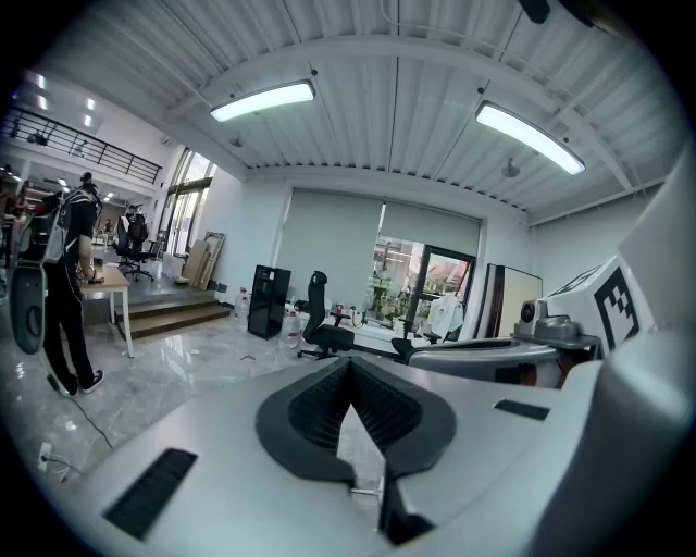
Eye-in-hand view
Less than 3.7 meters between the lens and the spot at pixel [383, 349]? Yes.
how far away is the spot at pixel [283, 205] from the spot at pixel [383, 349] 3.09 meters.
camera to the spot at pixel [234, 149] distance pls 2.05 meters.
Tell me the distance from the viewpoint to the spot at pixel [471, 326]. 2.26 meters.
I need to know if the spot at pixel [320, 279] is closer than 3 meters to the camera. Yes.
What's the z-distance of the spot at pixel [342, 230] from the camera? 2.77 meters.
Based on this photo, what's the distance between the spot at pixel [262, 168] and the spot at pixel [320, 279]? 2.67 meters.
